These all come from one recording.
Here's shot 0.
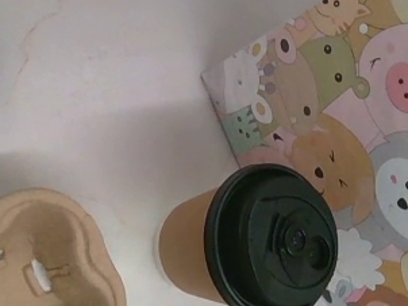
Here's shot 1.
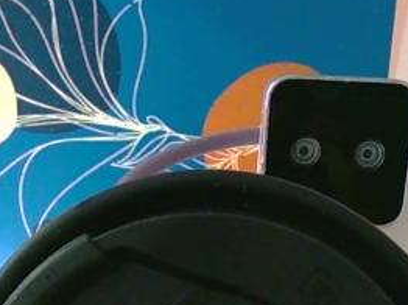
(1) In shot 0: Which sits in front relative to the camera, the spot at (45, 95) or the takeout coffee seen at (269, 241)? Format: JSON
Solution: {"result": "takeout coffee seen at (269, 241)"}
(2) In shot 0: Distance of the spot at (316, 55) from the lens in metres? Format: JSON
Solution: {"result_m": 0.315}
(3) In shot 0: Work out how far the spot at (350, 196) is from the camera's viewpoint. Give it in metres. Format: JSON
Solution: {"result_m": 0.331}
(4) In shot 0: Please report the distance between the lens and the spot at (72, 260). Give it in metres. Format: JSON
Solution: {"result_m": 0.289}
